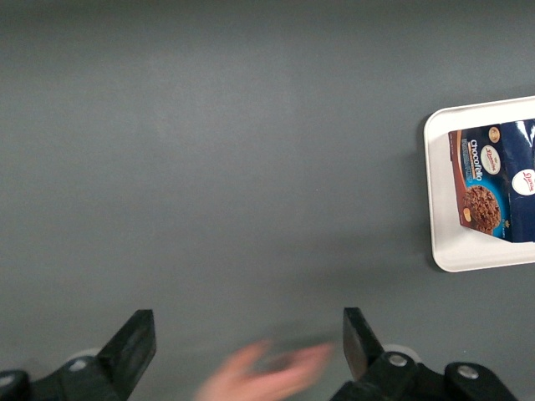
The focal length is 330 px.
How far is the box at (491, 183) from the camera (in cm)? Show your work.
Physical size ≈ 13.1 cm
Edge pixels: (491, 124), (491, 235)
Size in pixels = 235 − 124 = 111 px
Depth = focal length × physical size ÷ size in pixels = 330 × 13.1 ÷ 111 = 38.9 cm
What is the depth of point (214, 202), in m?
0.486
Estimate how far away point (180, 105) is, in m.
0.467
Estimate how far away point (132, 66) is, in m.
0.459
